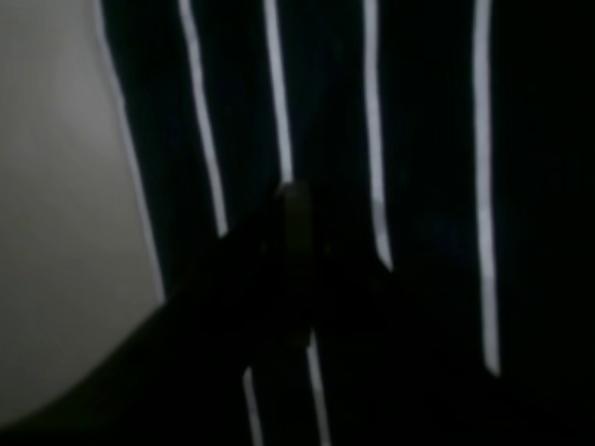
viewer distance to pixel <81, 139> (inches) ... 5.3
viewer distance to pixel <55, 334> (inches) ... 6.6
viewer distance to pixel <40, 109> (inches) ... 5.3
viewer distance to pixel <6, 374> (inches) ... 7.3
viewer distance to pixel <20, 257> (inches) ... 6.3
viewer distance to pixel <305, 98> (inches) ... 4.7
